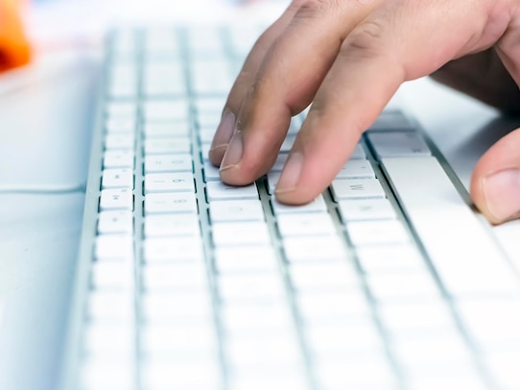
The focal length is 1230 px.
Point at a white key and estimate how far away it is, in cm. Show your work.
Pixel: (445, 221)
Opposite edges: (399, 158), (493, 292)
Span in the image = √((493 − 399)² + (292 − 158)²) = 164 px
Real span ≈ 4.5 cm
Depth = focal length × real span / span in the image = 1230 × 4.5 / 164 = 33.8 cm
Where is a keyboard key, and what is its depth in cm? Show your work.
Pixel: (175, 277)
Opposite edges: (142, 278), (206, 276)
Span in the image = √((206 − 142)² + (278 − 276)²) = 64 px
Real span ≈ 1.6 cm
Depth = focal length × real span / span in the image = 1230 × 1.6 / 64 = 30.8 cm
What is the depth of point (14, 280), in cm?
35.4
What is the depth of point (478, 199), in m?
0.351
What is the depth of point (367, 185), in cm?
36.1
